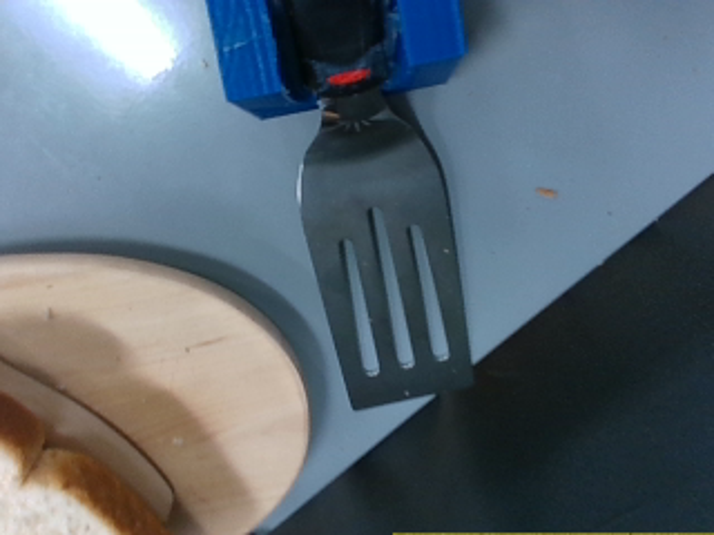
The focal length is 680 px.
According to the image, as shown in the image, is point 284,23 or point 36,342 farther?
point 36,342

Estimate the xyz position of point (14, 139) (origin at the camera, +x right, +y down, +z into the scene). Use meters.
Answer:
(-0.096, -0.034, 0.187)

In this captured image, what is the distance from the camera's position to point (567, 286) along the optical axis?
0.216 m

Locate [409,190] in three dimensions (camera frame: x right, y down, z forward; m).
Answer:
(0.012, -0.021, 0.196)

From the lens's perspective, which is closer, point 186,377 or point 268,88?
point 268,88

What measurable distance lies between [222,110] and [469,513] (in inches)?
12.07

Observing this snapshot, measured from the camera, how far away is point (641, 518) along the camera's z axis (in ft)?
1.061

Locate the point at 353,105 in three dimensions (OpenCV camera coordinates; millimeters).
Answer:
(-4, -41, 175)

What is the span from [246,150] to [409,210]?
5.0cm

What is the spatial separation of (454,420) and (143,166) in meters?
0.335

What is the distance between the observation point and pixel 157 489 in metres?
0.203

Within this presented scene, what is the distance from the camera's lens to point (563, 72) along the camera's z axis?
0.620 feet

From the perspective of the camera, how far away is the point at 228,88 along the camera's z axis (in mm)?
139

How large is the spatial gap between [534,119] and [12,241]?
153mm

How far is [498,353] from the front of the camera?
1.595 feet

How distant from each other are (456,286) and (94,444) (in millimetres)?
113

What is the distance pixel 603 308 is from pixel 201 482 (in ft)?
1.009

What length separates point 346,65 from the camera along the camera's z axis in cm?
14.9

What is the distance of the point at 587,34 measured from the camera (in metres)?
0.185

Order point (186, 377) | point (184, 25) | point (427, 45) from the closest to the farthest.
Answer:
point (427, 45)
point (184, 25)
point (186, 377)

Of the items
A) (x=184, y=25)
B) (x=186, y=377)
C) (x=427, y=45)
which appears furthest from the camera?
(x=186, y=377)

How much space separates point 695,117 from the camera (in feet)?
0.644
